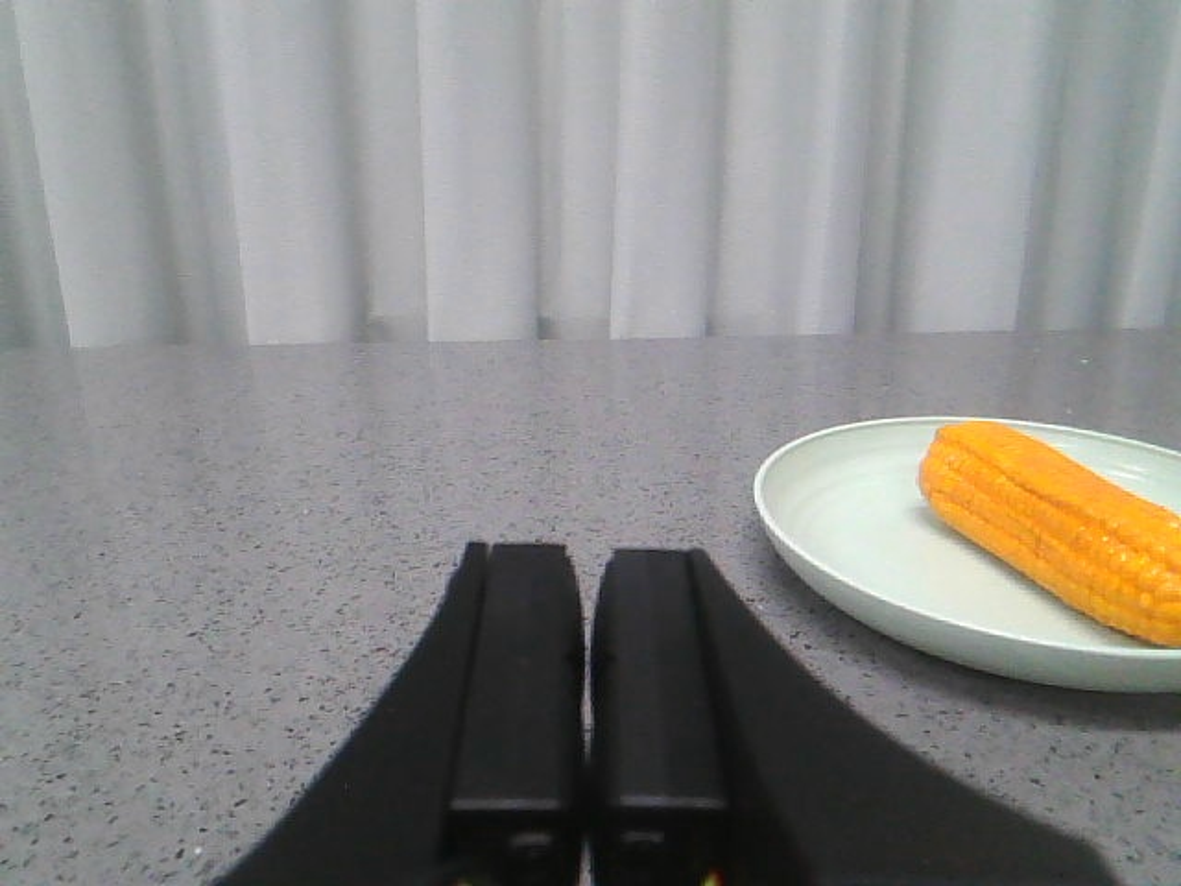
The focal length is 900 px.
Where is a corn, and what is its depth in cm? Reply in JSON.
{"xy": [1089, 539], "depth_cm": 30.2}
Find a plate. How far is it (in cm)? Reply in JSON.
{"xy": [846, 515], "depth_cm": 38.1}
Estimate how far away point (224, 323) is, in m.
0.732
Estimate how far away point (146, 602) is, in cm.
33.7
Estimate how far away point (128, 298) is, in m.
0.712
